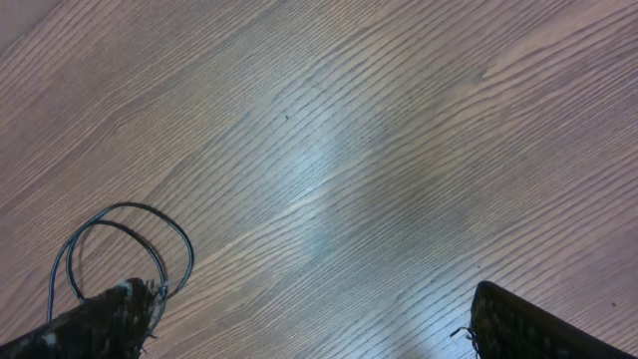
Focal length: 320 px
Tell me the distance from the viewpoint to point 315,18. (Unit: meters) approximately 0.381 m
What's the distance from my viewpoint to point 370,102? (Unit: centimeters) approximately 38.1 cm
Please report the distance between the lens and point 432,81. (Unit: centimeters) approximately 37.3 cm
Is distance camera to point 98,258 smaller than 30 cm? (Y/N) N
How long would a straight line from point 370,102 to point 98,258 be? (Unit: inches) approximately 16.0 in
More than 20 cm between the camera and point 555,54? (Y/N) Y
